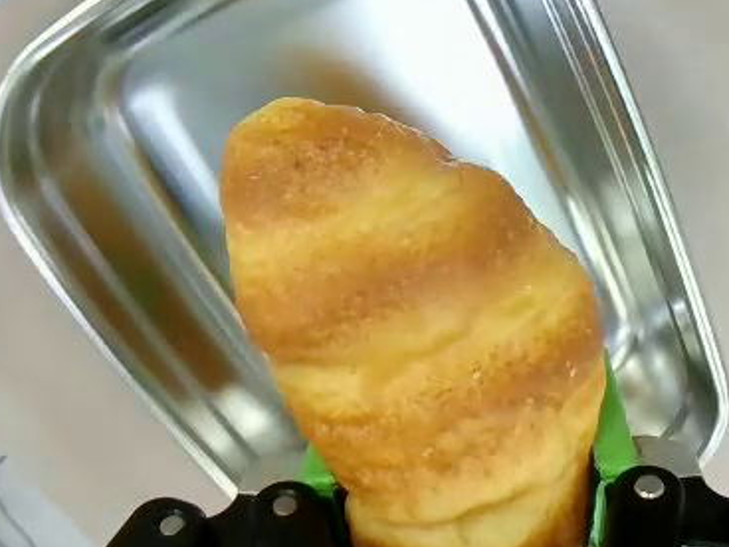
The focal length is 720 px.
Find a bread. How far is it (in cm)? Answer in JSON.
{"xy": [411, 343], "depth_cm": 10.1}
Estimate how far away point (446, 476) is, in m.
0.102
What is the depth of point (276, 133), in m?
0.104
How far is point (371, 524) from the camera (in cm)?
10.7
